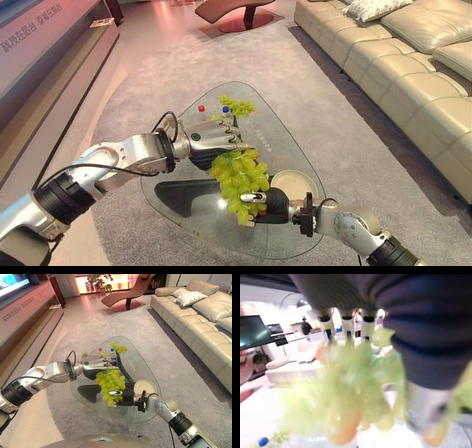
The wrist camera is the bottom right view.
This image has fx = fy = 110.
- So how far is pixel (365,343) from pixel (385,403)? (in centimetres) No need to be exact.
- I'd say 6 centimetres.
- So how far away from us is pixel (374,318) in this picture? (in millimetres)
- I'd estimate 123 millimetres.
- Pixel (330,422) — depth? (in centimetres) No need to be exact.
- Its depth is about 13 centimetres.
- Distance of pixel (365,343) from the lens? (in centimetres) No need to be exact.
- Approximately 12 centimetres.
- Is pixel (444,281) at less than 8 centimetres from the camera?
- yes
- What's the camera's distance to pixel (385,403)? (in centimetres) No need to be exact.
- 12 centimetres from the camera.
